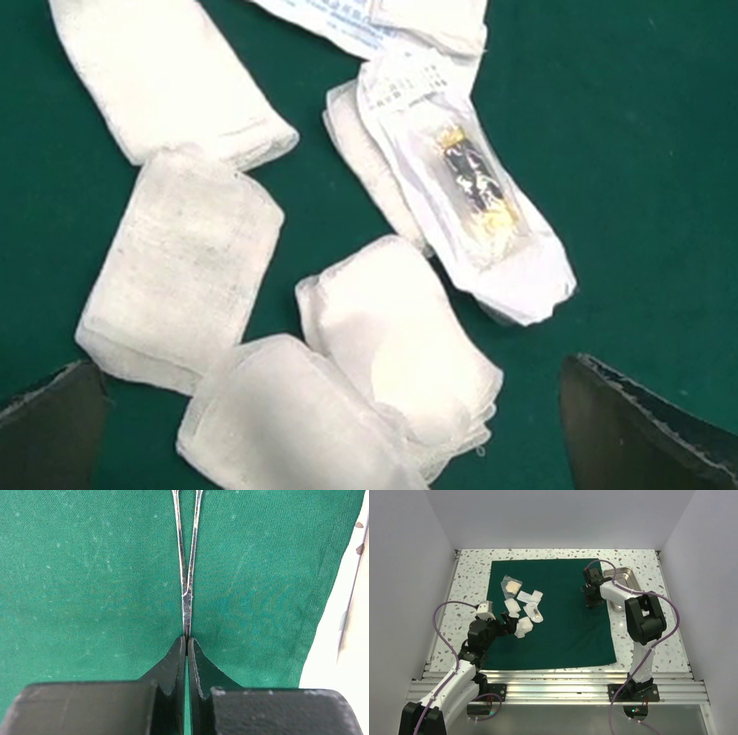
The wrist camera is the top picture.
Q: Where does the sealed packet located at <472, 187> sit, left or right, with respect to the gripper?
A: Right
Q: find the forward offset of the sealed packet located at <472, 187> from the fingertips along the tool axis
No need to be exact.
A: 13 centimetres
